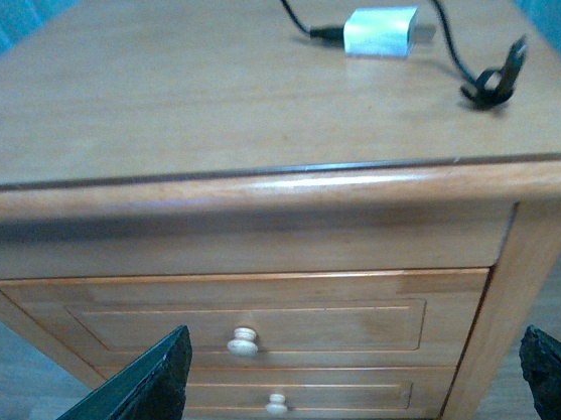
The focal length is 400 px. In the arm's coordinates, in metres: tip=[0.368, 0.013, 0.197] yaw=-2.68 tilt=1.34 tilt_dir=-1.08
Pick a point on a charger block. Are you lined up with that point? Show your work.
Charger block: pixel (381, 30)
Where the gripper would land, going straight down: (355, 395)
Gap right in the image ≈ 0.037 m
Gap up in the image ≈ 0.252 m
Image right, in the arm's axes = (cos(yaw), sin(yaw)) = (cos(-2.68), sin(-2.68)) = (-0.895, -0.445)
Image up, in the arm's axes = (-sin(yaw), cos(yaw)) = (0.445, -0.895)
Move = gap right · image right + gap up · image up = 0.037 · (-0.895, -0.445) + 0.252 · (0.445, -0.895) = (0.079, -0.242) m
Target = tip + move = (0.368, 0.013) + (0.079, -0.242) = (0.447, -0.229) m
Length of the move = √(0.079² + (-0.242)²) = 0.255 m
Lined up (within 0.02 m)? 0.255 ≥ 0.02, so no
